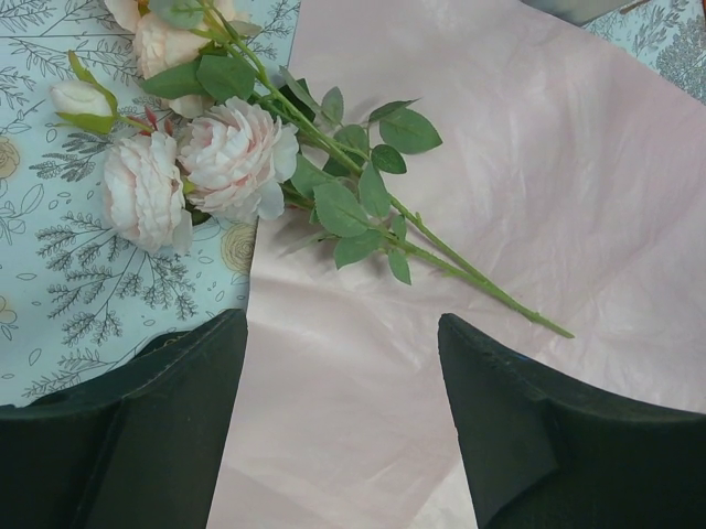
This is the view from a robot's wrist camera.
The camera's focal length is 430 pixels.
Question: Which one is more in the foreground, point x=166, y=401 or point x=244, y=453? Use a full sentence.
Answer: Out of point x=166, y=401 and point x=244, y=453, closest to the camera is point x=166, y=401.

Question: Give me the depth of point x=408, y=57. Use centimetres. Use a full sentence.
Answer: From where the picture was taken, point x=408, y=57 is about 34.9 cm away.

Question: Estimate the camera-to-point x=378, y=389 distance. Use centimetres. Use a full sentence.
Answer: From the viewpoint of this photo, point x=378, y=389 is 36.7 cm away.

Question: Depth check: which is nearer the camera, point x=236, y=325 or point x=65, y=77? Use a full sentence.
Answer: Of point x=236, y=325 and point x=65, y=77, the one in front from the camera's view is point x=236, y=325.

